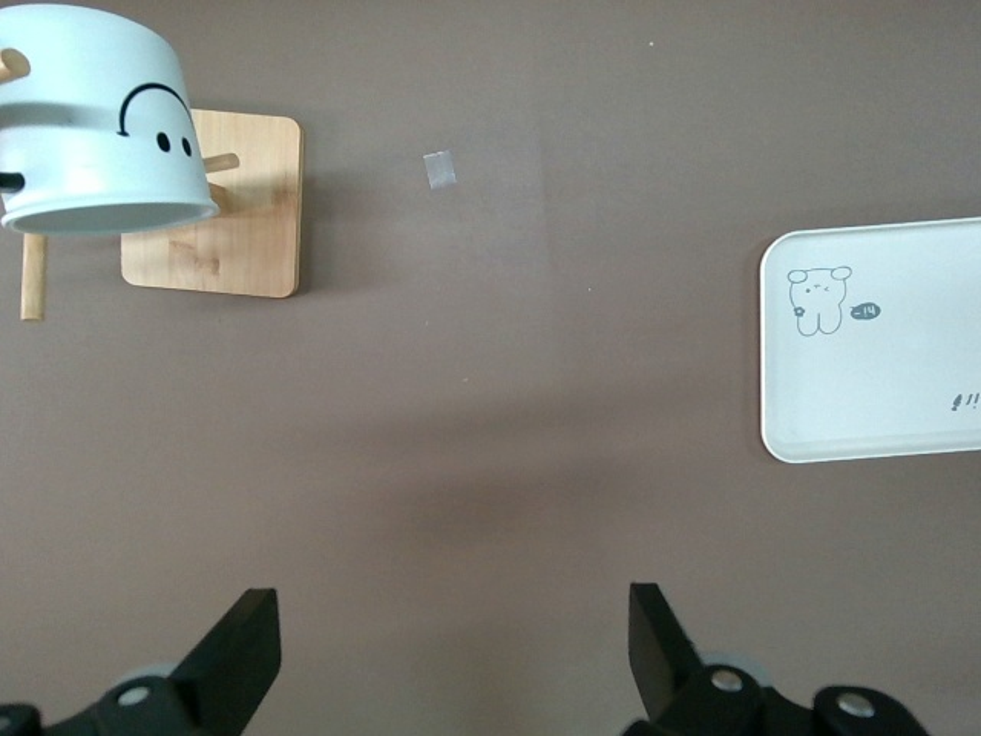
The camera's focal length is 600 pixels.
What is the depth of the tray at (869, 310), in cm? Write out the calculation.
Real size: about 21.7 cm
Opposite edges: (870, 227), (870, 456)
Size in pixels = 456 - 227 = 229 px
Depth = focal length * real size / size in pixels = 600 * 21.7 / 229 = 56.9 cm
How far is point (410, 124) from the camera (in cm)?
53.0
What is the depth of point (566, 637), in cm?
60.4
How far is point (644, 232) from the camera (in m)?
0.544
